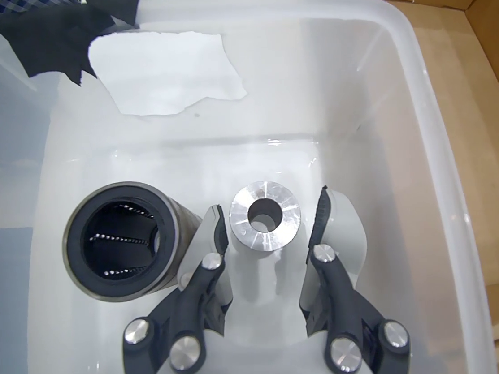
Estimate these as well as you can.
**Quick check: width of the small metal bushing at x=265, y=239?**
approximately 38 millimeters

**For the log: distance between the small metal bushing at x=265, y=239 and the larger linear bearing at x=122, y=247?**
approximately 76 millimeters

